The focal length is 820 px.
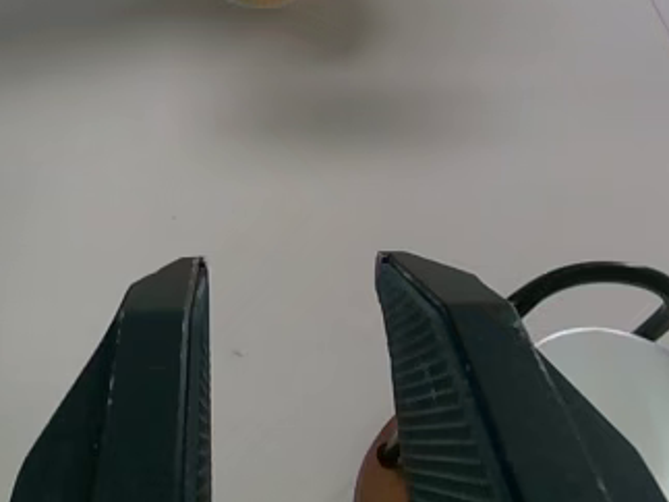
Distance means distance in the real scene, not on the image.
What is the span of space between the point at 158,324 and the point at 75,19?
36.4cm

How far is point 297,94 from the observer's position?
39.7cm

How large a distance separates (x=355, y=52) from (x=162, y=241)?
0.480 feet

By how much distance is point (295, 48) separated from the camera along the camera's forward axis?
41.1 centimetres

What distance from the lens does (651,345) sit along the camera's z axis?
0.254 meters

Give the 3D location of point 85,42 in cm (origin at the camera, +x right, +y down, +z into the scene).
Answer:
(-12.4, -10.5, 39.3)

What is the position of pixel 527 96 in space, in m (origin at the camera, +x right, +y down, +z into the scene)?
(0.095, -0.077, 0.421)

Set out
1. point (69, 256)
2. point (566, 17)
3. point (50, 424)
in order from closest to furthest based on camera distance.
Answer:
point (50, 424)
point (69, 256)
point (566, 17)

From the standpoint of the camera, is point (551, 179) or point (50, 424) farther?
point (551, 179)

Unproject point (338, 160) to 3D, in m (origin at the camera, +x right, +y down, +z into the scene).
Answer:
(0.001, -0.042, 0.380)

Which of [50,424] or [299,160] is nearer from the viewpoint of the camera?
[50,424]

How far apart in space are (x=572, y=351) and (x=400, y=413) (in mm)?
174

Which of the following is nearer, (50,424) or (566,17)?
(50,424)

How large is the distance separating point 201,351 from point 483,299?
28mm

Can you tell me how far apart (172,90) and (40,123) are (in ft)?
0.215

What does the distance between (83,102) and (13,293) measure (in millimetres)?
103

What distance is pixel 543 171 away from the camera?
15.67 inches

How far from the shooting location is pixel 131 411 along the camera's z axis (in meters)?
0.069

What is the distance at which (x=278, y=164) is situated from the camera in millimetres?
374

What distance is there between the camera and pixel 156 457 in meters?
0.065

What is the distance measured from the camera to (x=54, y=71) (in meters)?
0.382

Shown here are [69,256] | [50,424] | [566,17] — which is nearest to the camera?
[50,424]

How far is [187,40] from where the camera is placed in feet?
1.324
